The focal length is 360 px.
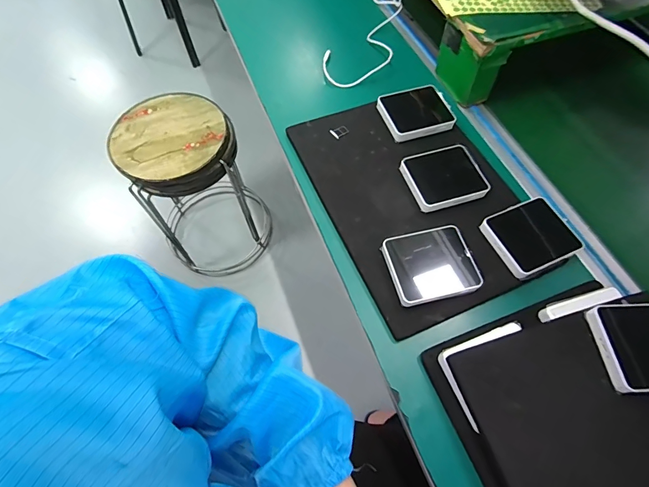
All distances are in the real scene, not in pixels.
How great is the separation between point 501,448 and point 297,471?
0.625 feet

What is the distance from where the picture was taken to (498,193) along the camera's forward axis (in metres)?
0.488

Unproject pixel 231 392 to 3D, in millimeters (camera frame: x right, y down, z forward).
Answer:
(-76, 121, 292)

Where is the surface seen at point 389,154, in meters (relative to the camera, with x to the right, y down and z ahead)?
(0.094, -0.130, 0.523)

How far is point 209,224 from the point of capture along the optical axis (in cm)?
135.1

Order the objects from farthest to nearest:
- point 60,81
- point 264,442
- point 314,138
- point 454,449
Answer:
point 60,81 → point 314,138 → point 454,449 → point 264,442

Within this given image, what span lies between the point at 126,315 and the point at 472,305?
36.3 cm

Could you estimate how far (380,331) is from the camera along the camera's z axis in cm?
41.3

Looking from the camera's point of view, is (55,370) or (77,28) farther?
(77,28)

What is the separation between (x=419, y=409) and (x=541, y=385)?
0.121 m

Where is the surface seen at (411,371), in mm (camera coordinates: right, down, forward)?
(95, 139, 389)

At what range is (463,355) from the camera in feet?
1.186

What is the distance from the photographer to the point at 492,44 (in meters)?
0.492

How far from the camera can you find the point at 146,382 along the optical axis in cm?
19.6

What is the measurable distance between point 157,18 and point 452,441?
2.535 metres

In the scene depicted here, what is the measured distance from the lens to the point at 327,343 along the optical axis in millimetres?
1060

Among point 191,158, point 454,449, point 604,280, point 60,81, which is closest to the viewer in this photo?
point 454,449

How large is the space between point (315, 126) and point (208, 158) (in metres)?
0.400

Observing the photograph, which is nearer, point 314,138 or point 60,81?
point 314,138

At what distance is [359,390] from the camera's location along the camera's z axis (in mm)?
974

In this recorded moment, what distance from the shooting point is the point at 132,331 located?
0.749 ft

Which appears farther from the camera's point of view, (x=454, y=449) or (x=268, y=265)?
(x=268, y=265)

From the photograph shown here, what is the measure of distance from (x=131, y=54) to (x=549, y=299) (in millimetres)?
2051
